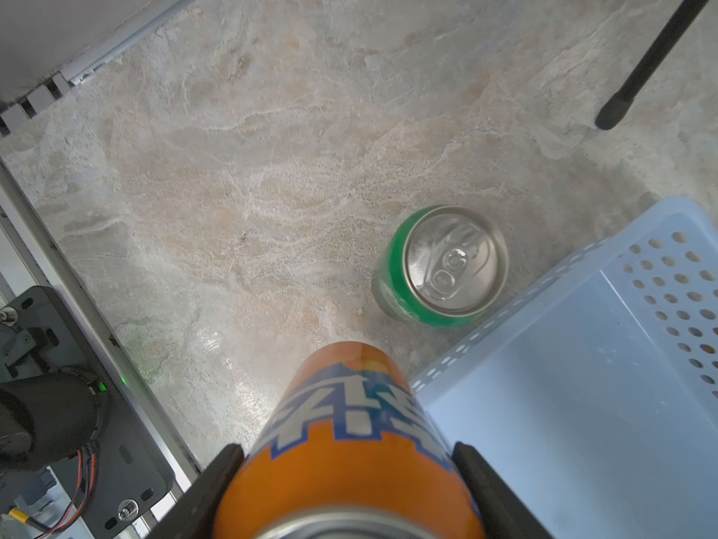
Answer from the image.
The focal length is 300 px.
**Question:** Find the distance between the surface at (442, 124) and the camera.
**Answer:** approx. 12in

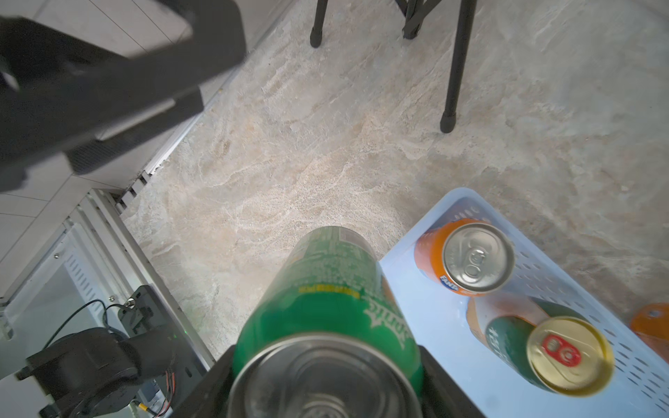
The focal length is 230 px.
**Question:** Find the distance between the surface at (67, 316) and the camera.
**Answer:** approx. 17in

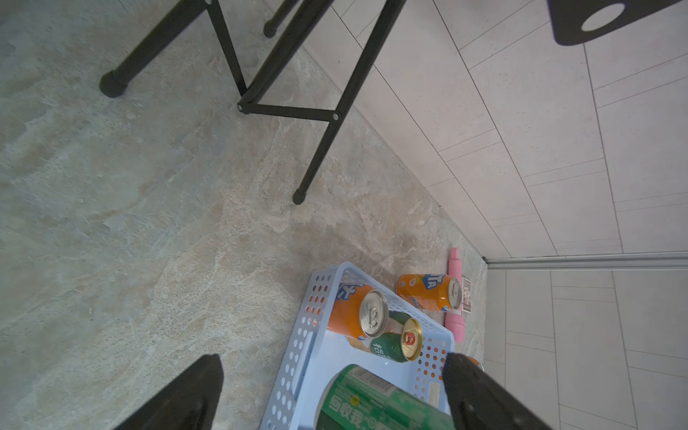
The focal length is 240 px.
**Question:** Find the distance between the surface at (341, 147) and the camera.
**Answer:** approx. 18in

